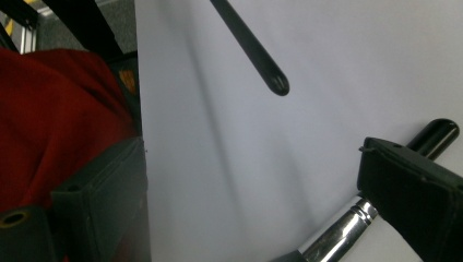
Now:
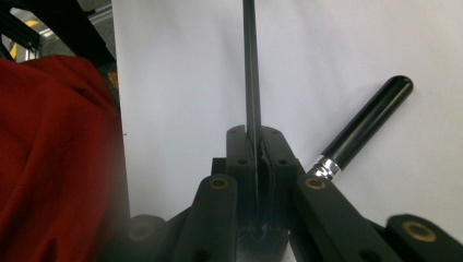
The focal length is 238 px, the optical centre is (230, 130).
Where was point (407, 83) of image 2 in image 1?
[453, 128]
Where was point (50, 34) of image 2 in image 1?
[50, 13]
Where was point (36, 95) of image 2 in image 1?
[47, 95]
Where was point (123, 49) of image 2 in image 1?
[146, 55]
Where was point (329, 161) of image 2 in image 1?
[367, 204]
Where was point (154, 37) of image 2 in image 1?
[180, 46]
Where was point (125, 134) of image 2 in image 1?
[146, 151]
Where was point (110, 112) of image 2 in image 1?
[125, 119]
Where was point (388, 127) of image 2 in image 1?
hidden
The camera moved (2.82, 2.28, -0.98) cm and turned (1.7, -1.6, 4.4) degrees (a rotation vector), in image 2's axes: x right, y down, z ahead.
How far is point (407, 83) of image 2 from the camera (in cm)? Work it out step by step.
In image 1: (453, 128)
Lens distortion: small
Corrected for the turn = (453, 128) rotated by (-1.7, 1.6, -4.4) degrees = (465, 117)
Parallax in x = 465 - 407 = 58 px
Pixels from centre = 465 - 230 = 235 px
Depth = (focal length × move right - pixels from centre × move ahead) / parallax = (238 × 2.82 - 235 × (-0.98)) / 58 = (671.16 - (-230.3)) / 58 = 901.46 / 58 = 15.5 cm
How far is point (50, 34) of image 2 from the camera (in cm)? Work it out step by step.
In image 1: (50, 13)
Lens distortion: small
Corrected for the turn = (50, 13) rotated by (-1.7, 1.6, -4.4) degrees = (55, 37)
Parallax in x = 55 - 50 = 5 px, too small to triangulate
Depth ≈ 120.2 cm
